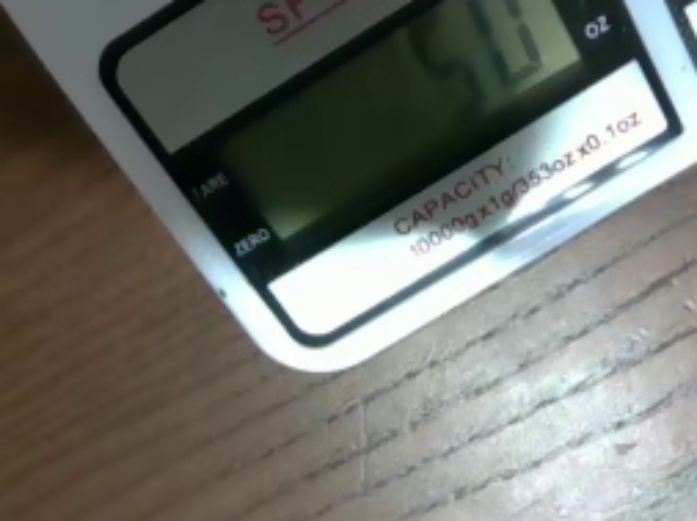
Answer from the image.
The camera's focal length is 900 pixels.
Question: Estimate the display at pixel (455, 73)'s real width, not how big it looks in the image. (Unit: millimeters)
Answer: Looks like 21 millimeters.

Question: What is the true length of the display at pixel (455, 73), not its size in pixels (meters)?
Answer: Best guess, 0.052 meters.

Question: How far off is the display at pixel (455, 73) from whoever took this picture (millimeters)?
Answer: It's about 130 millimeters away.

